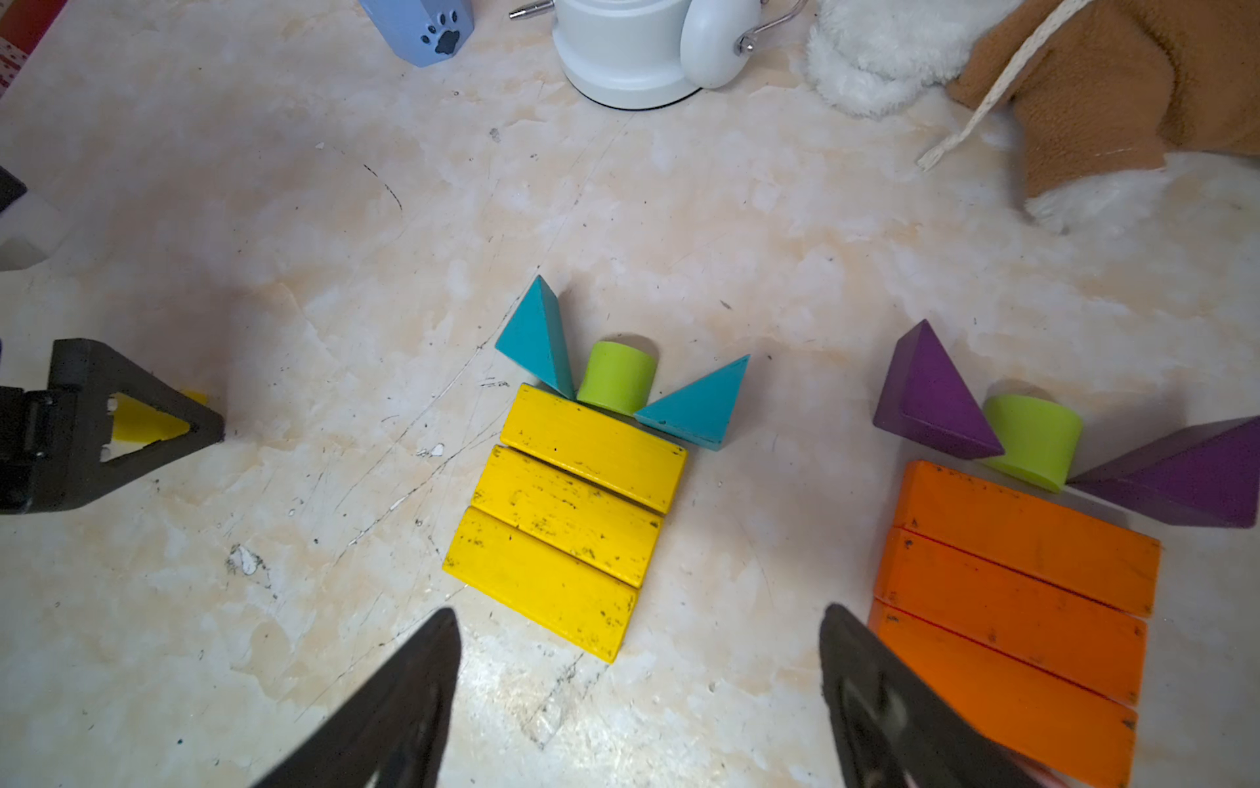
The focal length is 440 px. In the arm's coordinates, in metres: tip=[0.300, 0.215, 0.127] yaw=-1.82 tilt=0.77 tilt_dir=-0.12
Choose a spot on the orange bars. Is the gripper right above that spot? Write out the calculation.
Orange bars: at (1016, 588)
Spot straight below the gripper: (665, 584)
Gap right in the image ≈ 0.140 m
Gap up in the image ≈ 0.003 m
Image right, in the arm's axes = (cos(yaw), sin(yaw)) = (cos(-1.82), sin(-1.82)) = (-0.247, -0.969)
Image up, in the arm's axes = (-sin(yaw), cos(yaw)) = (0.969, -0.247)
Move = gap right × image right + gap up × image up = 0.140 × (-0.247, -0.969) + 0.003 × (0.969, -0.247) = (-0.032, -0.136) m
New position = tip + move = (0.300, 0.215) + (-0.032, -0.136) = (0.268, 0.079) m
Distance to move = √((-0.032)² + (-0.136)²) = 0.140 m
Lined up (within 0.02 m)? 0.140 ≥ 0.02, so no
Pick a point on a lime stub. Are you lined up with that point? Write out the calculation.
Lime stub: at (616, 379)
Spot straight below the gripper: (665, 584)
Gap right in the image ≈ -0.021 m
Gap up in the image ≈ 0.088 m
Image right, in the arm's axes = (cos(yaw), sin(yaw)) = (cos(-1.82), sin(-1.82)) = (-0.247, -0.969)
Image up, in the arm's axes = (-sin(yaw), cos(yaw)) = (0.969, -0.247)
Move = gap right × image right + gap up × image up = -0.021 × (-0.247, -0.969) + 0.088 × (0.969, -0.247) = (0.090, -0.001) m
New position = tip + move = (0.300, 0.215) + (0.090, -0.001) = (0.390, 0.214) m
Distance to move = √(0.090² + (-0.001)²) = 0.090 m
Lined up (within 0.02 m)? 0.090 ≥ 0.02, so no
